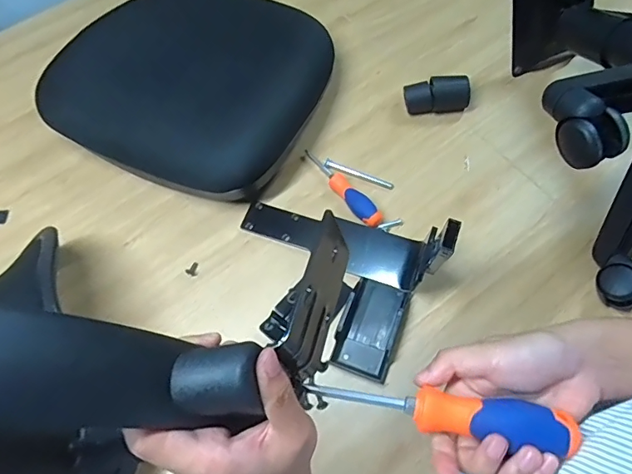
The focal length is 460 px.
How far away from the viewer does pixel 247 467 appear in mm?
275

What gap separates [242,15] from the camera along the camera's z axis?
830 mm

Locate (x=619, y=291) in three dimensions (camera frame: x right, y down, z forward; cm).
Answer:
(40.2, 7.3, 57.9)

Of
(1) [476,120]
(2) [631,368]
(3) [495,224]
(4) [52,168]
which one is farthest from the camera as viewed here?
(4) [52,168]

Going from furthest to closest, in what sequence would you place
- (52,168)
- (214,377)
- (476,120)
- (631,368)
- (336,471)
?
(52,168) > (476,120) > (336,471) > (631,368) > (214,377)

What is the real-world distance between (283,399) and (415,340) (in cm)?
41.3

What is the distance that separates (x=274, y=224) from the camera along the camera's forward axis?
2.449ft

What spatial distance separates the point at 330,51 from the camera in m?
0.815

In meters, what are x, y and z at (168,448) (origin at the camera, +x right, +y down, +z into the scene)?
(-0.074, 0.108, 0.263)

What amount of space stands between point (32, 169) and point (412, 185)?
67.3 centimetres

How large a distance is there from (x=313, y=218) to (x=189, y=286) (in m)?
0.210

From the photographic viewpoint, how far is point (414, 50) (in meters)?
0.871

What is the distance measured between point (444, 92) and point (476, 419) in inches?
23.19

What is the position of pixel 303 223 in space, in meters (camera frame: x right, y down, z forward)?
(-0.017, -0.023, 0.736)

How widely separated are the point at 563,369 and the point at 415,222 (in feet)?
1.391

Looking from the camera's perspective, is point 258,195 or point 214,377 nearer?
point 214,377

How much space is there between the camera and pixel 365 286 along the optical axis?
68.5cm

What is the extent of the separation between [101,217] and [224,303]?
0.903 ft

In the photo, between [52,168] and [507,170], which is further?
[52,168]

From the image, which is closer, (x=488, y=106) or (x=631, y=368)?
(x=631, y=368)

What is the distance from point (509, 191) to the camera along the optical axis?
2.345 feet

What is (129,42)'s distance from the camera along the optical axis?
79.6 centimetres

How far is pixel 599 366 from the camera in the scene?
308 mm
